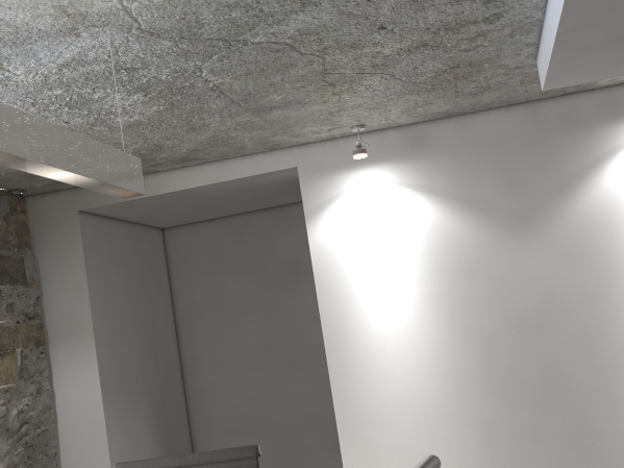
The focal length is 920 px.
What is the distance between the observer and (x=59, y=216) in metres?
5.30

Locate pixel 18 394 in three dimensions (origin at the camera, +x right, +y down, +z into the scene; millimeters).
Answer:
(-1534, 838, 4859)

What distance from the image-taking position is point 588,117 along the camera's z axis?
478 cm

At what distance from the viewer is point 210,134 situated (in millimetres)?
4479

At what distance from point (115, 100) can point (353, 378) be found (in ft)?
6.81

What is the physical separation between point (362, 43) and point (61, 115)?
1263mm

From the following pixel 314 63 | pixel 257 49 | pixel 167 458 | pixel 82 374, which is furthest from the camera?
pixel 82 374

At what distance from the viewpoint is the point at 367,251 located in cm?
495

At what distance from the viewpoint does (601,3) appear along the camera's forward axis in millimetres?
2862

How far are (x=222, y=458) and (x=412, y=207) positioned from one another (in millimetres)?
2411

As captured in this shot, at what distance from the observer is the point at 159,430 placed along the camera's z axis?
593 centimetres

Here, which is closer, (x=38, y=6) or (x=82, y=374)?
(x=38, y=6)

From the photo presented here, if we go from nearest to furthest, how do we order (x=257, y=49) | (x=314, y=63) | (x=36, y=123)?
(x=36, y=123)
(x=257, y=49)
(x=314, y=63)

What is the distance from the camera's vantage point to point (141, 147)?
4526 millimetres

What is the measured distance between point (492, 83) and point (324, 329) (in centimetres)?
158

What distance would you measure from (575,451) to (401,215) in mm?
1503

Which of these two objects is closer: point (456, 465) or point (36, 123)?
point (36, 123)

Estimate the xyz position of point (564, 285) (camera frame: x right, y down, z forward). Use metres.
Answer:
(1.30, 0.26, 4.74)

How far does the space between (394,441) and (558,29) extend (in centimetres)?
254

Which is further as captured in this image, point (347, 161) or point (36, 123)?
point (347, 161)

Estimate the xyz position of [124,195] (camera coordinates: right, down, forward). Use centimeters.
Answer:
(-56, -11, 275)

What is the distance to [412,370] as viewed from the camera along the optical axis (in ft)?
15.9

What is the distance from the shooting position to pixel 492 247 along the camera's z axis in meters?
4.82
